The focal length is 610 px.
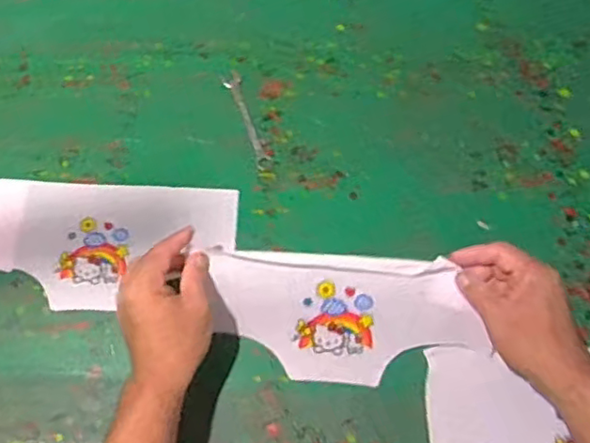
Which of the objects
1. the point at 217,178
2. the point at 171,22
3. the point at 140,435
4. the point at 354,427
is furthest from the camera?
the point at 171,22

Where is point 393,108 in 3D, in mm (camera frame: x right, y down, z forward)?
(119, -140, 778)

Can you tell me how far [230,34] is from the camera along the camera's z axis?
2.615 ft

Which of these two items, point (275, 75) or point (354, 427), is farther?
point (275, 75)

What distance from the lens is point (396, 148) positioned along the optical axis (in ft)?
2.50

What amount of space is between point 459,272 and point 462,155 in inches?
7.95

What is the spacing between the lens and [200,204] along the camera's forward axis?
0.70 metres

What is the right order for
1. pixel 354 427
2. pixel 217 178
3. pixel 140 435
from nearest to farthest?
pixel 140 435 → pixel 354 427 → pixel 217 178

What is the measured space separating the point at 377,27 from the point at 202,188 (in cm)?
32.7

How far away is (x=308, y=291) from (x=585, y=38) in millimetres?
511

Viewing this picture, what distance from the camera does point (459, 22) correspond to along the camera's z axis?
83.9 centimetres

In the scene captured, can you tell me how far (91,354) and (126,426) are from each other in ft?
0.52

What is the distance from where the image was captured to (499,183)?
75.1cm

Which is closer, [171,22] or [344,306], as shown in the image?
[344,306]

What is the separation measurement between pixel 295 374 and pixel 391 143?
1.012 ft

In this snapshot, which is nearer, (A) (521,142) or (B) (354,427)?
(B) (354,427)

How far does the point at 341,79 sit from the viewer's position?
792 mm

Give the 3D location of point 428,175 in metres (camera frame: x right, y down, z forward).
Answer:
(0.157, -0.055, 0.755)

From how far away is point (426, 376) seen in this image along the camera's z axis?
2.147ft

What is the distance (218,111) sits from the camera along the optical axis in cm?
75.1

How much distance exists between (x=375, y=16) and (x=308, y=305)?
0.42 m

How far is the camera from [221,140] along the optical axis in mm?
736

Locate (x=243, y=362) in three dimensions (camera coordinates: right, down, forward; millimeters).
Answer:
(-54, 148, 634)
